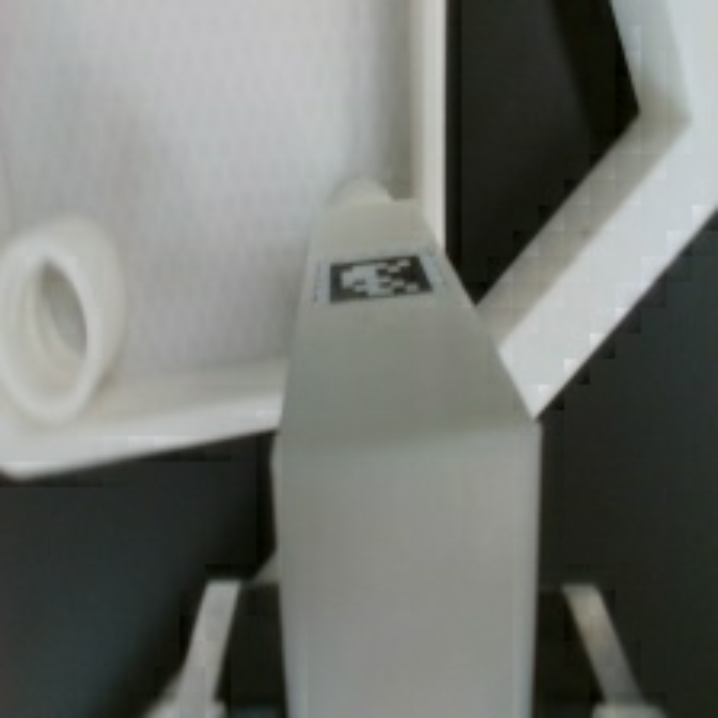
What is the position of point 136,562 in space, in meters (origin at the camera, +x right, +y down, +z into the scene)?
(-0.093, 0.048, 0.208)

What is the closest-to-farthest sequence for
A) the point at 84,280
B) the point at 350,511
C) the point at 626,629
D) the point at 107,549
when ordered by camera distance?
1. the point at 350,511
2. the point at 84,280
3. the point at 107,549
4. the point at 626,629

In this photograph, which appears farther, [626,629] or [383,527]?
[626,629]

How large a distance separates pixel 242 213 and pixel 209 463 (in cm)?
5.9

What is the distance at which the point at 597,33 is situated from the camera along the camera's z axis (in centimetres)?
19.0

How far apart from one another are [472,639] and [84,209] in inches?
6.70

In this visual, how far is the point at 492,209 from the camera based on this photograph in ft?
0.65

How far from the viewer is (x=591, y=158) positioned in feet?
0.65

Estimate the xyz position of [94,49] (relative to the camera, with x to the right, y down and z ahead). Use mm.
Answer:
(-92, -58, 173)

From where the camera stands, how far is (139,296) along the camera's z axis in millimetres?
189

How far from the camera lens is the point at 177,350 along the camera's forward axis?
0.19 meters

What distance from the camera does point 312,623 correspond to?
0.211ft

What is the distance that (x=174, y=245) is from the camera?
0.19 m

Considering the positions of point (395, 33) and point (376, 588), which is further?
point (395, 33)

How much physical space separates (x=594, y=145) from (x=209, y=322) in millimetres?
153

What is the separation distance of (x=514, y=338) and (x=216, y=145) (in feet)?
0.37

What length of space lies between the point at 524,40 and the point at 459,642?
157mm

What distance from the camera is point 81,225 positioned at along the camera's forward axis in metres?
0.18

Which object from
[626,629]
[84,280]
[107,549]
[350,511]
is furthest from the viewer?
[626,629]

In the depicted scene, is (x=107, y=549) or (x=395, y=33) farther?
(x=107, y=549)

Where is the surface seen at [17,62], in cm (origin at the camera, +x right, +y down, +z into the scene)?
(-11.8, -5.6, 17.2)

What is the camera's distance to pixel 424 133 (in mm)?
186

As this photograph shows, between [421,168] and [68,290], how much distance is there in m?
0.13
